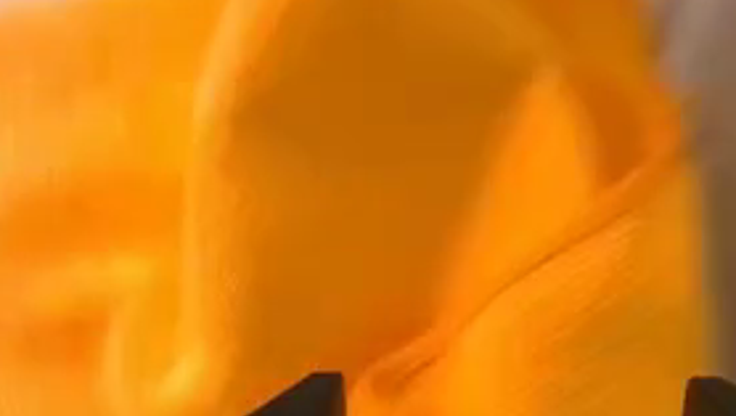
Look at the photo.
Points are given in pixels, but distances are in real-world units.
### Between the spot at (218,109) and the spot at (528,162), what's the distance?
0.061 metres

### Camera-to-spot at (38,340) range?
0.191 metres

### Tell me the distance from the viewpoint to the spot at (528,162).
0.171 metres

